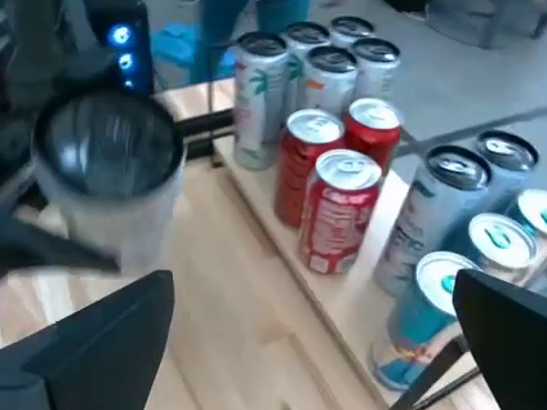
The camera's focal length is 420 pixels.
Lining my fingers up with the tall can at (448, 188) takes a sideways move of 12 centimetres right.
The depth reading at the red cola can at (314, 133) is 40 centimetres.
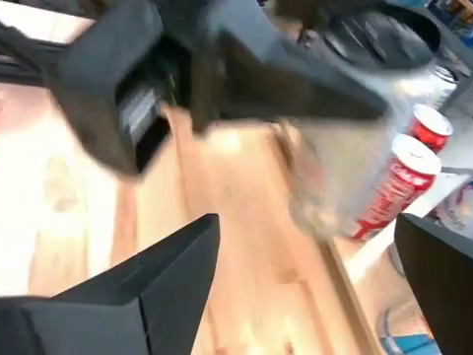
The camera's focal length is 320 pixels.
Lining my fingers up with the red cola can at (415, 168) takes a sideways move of 11 centimetres right.
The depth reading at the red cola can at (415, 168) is 30 centimetres.
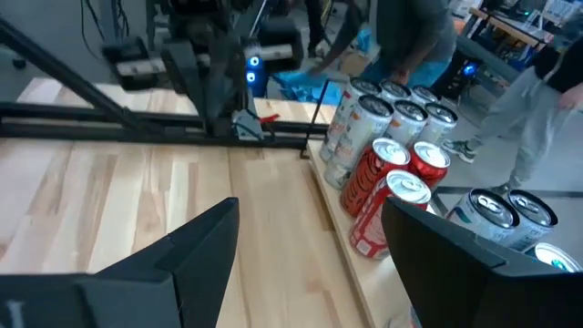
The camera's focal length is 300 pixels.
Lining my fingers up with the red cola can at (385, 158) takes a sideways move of 12 centimetres right.
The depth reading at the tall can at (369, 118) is 41 centimetres.
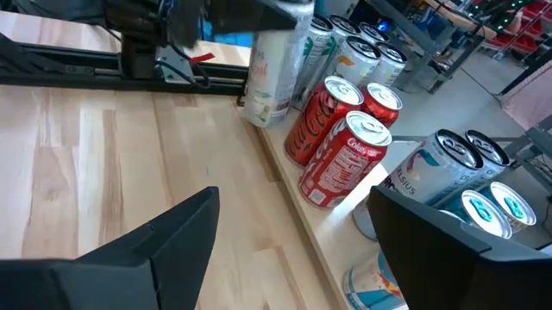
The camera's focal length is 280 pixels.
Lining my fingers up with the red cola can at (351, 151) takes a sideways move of 7 centimetres right.
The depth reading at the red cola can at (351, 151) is 30 centimetres.
